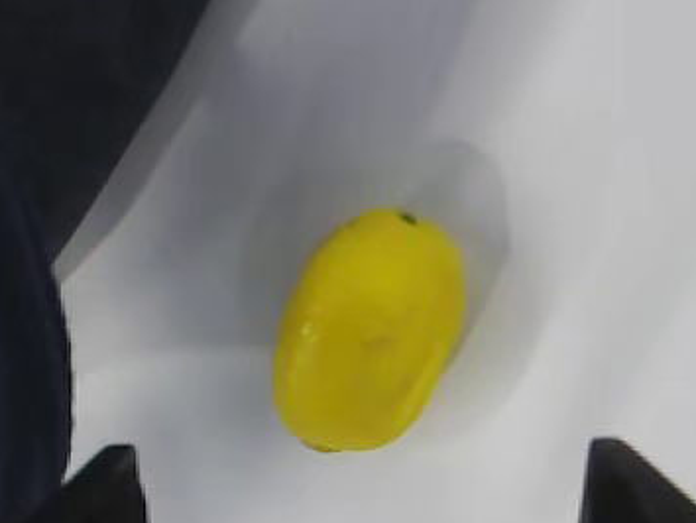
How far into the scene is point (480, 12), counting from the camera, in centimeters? 30.3
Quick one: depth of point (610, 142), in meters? 0.285
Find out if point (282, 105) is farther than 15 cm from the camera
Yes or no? Yes
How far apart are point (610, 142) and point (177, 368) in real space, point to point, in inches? 6.2
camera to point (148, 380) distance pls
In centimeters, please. 33.1
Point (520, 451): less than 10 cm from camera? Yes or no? No
